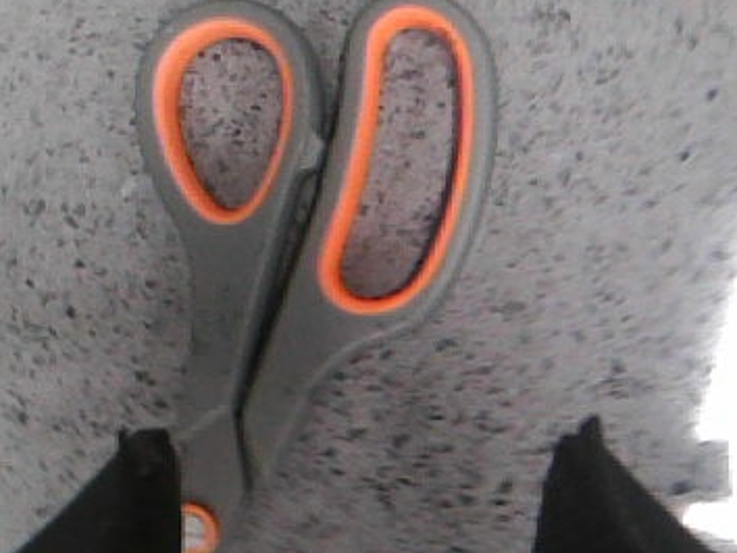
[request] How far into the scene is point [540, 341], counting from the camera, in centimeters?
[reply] 21.4 cm
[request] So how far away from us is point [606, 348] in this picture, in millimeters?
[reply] 212 mm
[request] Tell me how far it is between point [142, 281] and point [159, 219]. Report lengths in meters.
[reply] 0.014 m
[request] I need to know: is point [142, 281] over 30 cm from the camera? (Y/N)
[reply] N
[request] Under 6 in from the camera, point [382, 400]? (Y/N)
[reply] N
